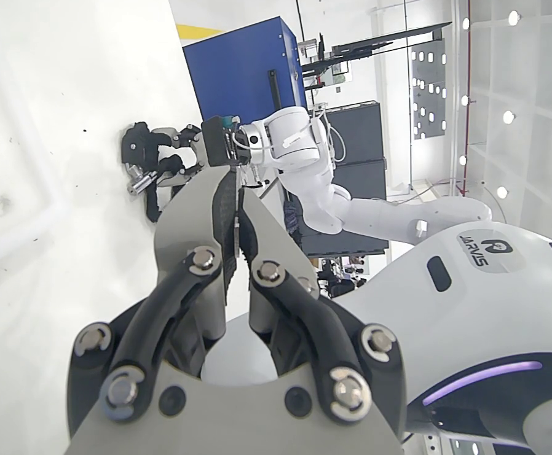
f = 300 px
> Tell me the distance from the camera to the spot at pixel (136, 297). Give it in m. Answer in JSON.
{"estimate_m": 0.41}
> How far is the spot at pixel (427, 258) from me, looking through this camera? Give it in m. Answer in JSON.
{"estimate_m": 0.48}
> The spot at pixel (420, 162) or the spot at pixel (492, 37), farther from camera? Answer in JSON.
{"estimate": "spot at pixel (420, 162)"}
> whats closer to the camera the spot at pixel (126, 128) or the spot at pixel (473, 156)
Answer in JSON.
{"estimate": "spot at pixel (126, 128)"}
> Please report the distance between the lens and the spot at pixel (461, 169). Give it in m. Answer in JSON.
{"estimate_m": 6.69}
